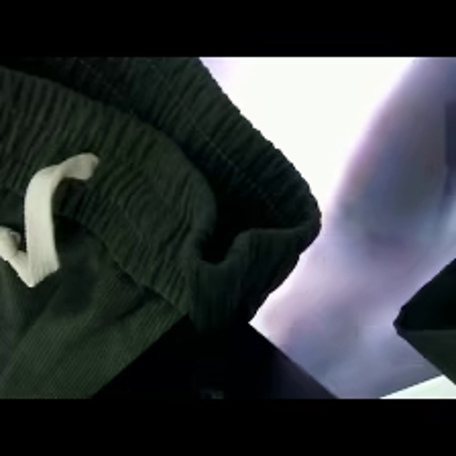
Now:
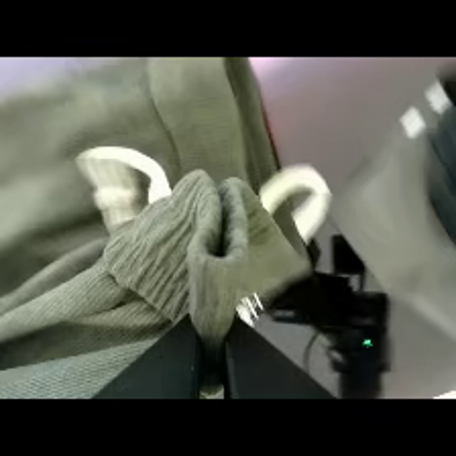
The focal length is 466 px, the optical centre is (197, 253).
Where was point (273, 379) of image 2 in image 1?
on the gripper
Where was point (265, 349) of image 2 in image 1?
on the gripper
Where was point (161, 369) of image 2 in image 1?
on the gripper
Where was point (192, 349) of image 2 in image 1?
on the gripper
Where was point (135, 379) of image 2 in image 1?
on the gripper
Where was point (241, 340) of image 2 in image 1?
on the gripper
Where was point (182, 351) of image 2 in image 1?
on the gripper
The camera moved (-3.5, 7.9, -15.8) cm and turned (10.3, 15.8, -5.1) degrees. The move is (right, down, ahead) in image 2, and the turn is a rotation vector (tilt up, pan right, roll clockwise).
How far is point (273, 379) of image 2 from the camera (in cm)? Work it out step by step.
Match in image 1: it moves with the camera, so can't triangulate
Depth ≈ 10.9 cm
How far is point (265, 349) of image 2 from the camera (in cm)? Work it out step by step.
Match in image 1: it moves with the camera, so can't triangulate
Depth ≈ 12.7 cm
